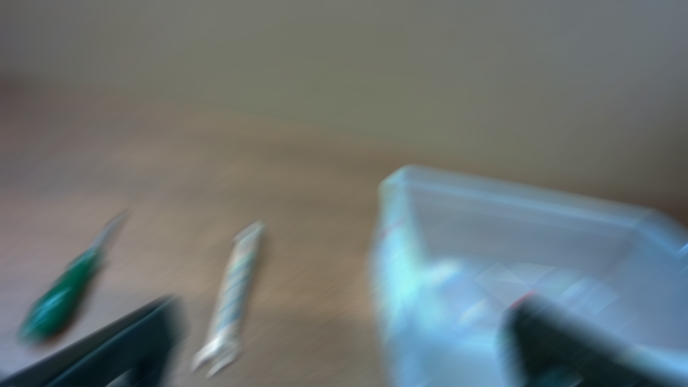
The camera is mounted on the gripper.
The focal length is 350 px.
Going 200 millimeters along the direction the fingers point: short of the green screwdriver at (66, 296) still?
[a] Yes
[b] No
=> [b] No
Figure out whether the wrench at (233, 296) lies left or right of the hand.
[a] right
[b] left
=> [b] left
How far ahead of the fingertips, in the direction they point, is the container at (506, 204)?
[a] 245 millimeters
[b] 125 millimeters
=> [a] 245 millimeters
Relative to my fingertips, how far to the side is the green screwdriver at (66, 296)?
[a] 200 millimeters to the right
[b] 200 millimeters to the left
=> [b] 200 millimeters to the left
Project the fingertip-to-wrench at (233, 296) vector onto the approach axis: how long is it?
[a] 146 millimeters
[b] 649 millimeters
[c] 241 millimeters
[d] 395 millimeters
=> [a] 146 millimeters
